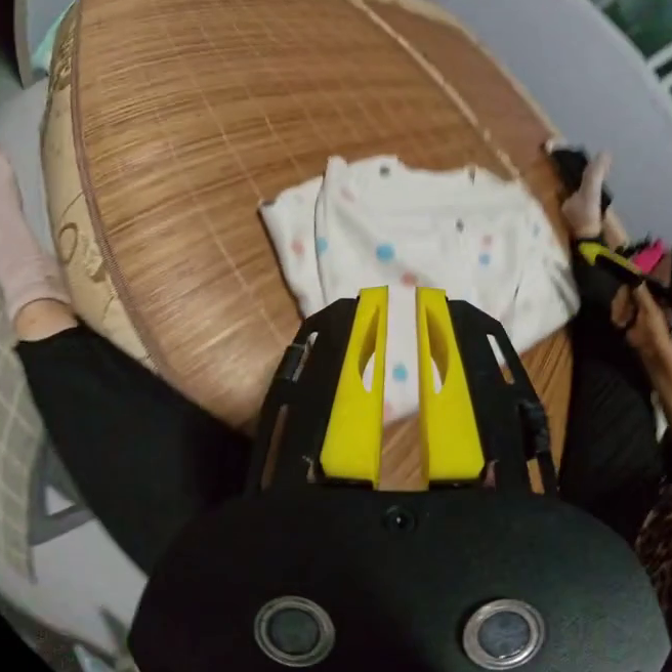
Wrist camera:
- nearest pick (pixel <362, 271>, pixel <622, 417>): pixel <362, 271>
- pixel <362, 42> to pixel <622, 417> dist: 117 centimeters
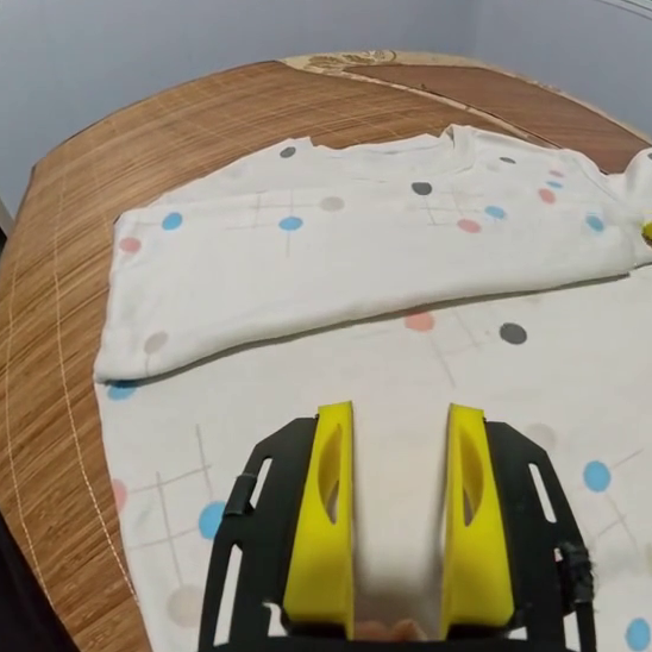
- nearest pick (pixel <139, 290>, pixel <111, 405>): pixel <111, 405>
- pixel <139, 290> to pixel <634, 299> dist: 49 centimeters
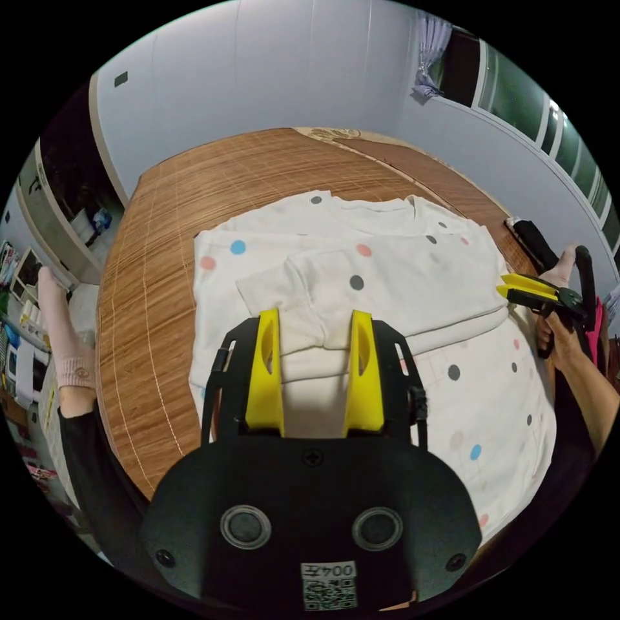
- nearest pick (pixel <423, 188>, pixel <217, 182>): pixel <217, 182>
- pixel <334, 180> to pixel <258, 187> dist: 21 centimeters
